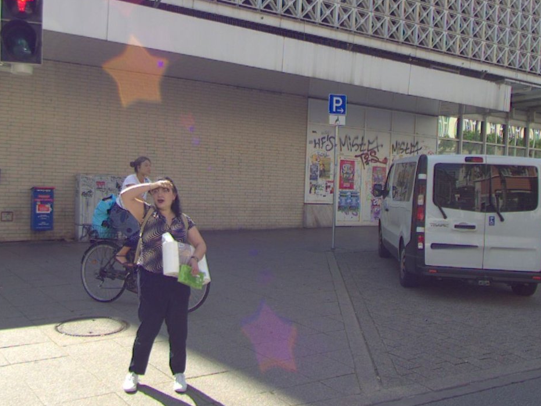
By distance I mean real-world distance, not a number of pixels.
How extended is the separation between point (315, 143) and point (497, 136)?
29.2 feet

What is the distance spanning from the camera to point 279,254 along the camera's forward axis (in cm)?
1090

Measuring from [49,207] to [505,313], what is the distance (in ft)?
30.8

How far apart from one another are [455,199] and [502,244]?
2.75 feet

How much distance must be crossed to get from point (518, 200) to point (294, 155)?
892 cm

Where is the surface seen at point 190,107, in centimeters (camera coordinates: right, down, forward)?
(-204, -232, 1440)

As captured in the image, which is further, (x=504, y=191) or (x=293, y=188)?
(x=293, y=188)

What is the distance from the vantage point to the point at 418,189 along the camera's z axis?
8059 millimetres

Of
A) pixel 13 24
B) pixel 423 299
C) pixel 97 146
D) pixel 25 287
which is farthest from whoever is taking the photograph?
pixel 97 146

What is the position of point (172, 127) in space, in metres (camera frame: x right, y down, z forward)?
(-2.46, -1.82, 14.12)

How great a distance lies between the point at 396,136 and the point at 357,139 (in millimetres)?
1678

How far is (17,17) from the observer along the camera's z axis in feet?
11.8

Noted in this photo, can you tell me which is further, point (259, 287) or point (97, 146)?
point (97, 146)

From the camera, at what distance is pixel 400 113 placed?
61.8ft

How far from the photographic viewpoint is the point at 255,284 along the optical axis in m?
8.01

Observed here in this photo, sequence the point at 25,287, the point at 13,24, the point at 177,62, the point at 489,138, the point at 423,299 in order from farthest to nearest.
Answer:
1. the point at 489,138
2. the point at 177,62
3. the point at 423,299
4. the point at 25,287
5. the point at 13,24

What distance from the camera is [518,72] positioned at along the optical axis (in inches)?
818

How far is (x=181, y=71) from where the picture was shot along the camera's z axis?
14109 mm

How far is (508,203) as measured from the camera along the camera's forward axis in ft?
26.0

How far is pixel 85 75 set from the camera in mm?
12766

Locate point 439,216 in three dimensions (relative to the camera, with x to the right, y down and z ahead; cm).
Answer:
(227, 17, 800)

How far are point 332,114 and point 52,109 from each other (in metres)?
6.21

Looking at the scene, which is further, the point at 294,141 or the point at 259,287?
the point at 294,141
